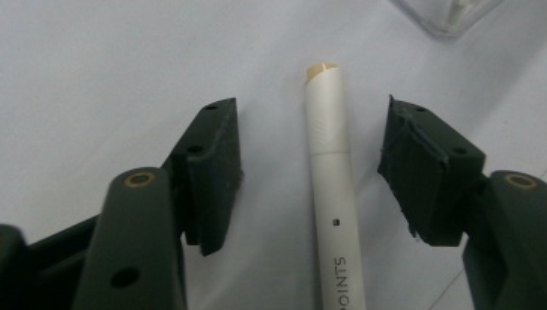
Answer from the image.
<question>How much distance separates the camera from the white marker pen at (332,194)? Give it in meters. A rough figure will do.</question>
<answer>0.10 meters</answer>
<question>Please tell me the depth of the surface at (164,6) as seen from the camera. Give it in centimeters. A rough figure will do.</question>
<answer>11 centimeters</answer>
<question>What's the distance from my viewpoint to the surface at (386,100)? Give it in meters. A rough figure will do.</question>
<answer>0.11 meters</answer>
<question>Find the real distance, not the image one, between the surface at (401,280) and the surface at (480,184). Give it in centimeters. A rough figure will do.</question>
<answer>5 centimeters</answer>
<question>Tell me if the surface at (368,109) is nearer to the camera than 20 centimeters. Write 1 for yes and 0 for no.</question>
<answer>1</answer>
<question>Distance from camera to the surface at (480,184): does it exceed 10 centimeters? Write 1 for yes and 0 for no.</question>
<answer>0</answer>
